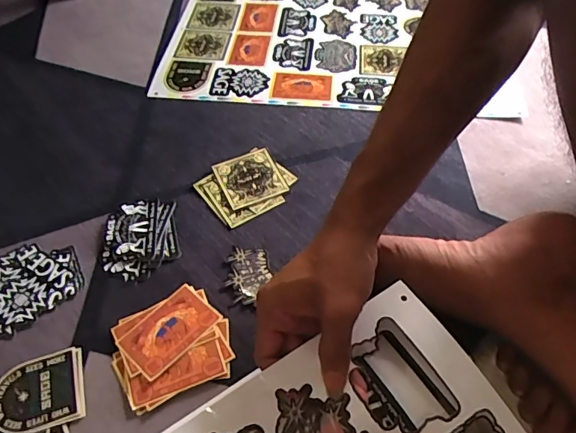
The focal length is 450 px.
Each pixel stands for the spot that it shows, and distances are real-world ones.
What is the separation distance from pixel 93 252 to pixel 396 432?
32.3 cm

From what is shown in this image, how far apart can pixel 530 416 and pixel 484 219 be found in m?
0.193

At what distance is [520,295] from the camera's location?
1.082 feet

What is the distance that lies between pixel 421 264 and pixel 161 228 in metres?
0.260

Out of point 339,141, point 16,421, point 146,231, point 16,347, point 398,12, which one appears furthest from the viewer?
point 398,12

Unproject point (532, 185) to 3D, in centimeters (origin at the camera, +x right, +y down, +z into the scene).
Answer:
(26.8, -3.4, 49.6)

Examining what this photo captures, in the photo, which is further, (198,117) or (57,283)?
(198,117)

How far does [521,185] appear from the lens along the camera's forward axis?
1.633 feet

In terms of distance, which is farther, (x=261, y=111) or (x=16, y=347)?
(x=261, y=111)

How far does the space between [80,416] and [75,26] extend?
578 millimetres

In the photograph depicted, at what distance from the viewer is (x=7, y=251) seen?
456 mm

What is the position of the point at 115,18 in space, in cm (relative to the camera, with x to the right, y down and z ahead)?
(-26.1, -30.0, 68.6)

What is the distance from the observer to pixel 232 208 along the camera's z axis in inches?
19.11

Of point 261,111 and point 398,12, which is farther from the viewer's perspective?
point 398,12

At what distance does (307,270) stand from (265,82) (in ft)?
1.195

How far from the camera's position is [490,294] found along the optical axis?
33.7 cm

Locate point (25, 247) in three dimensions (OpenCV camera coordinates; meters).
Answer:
(-0.263, 0.031, 0.453)

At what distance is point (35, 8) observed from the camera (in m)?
0.708

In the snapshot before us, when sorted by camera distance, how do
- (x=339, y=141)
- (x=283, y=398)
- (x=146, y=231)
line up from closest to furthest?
1. (x=283, y=398)
2. (x=146, y=231)
3. (x=339, y=141)

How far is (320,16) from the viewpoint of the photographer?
2.263 feet

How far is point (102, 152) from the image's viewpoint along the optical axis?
531 mm

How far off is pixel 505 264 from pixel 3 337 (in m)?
0.427

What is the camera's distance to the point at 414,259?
366 millimetres
